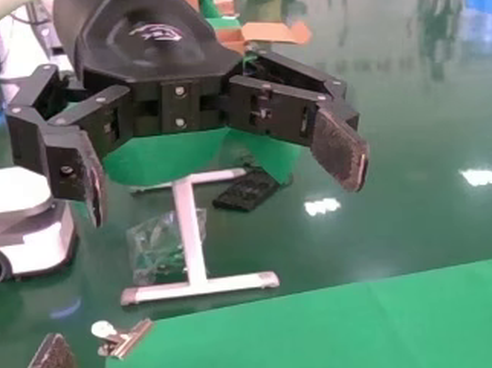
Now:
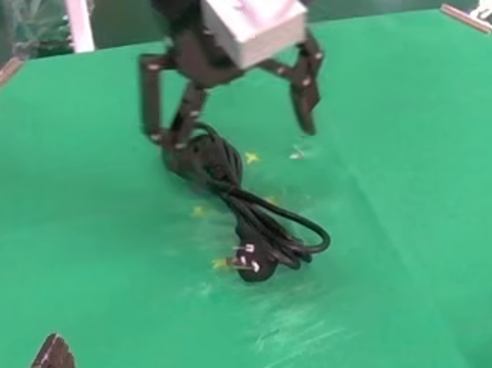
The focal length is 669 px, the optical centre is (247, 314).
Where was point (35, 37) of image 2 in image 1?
[154, 264]
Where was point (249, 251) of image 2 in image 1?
out of view
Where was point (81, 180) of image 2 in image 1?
out of view
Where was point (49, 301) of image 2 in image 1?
out of view
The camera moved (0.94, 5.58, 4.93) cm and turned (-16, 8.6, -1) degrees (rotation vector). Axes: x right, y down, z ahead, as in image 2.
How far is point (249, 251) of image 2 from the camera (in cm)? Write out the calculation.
Match in image 1: out of view, so can't triangulate
Depth ~ 51.5 cm
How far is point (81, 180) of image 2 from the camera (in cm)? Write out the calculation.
Match in image 1: out of view, so can't triangulate
Depth ~ 58.8 cm
